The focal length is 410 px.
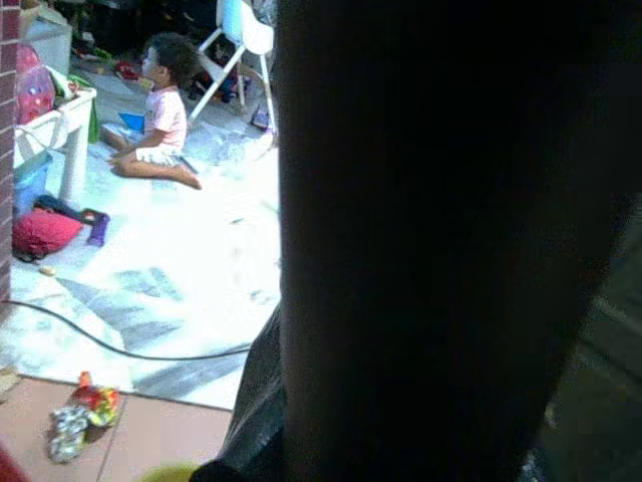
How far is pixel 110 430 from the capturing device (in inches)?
33.02

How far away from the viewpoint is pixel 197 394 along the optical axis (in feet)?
3.181

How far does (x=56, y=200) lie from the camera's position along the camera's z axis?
1.266 metres

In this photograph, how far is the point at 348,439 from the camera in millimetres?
71

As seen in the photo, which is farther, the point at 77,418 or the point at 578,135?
the point at 77,418

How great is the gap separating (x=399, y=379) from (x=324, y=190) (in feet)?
0.108

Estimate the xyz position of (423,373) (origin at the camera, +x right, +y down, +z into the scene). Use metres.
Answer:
(0.017, 0.022, 0.065)

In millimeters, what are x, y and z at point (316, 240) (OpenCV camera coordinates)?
(-1, 1, 64)

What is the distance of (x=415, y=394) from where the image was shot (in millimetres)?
67

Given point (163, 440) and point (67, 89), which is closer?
point (163, 440)

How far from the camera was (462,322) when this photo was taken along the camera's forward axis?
0.199 feet

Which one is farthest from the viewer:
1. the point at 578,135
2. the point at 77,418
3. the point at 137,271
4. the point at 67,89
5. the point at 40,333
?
the point at 137,271

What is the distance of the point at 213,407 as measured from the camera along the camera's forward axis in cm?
95.9

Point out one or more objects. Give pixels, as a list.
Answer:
- seated person (162,125)

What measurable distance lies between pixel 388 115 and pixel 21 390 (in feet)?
3.457

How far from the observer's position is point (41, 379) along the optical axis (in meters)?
0.871

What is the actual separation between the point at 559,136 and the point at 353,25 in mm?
32

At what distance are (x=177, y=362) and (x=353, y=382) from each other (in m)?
1.061
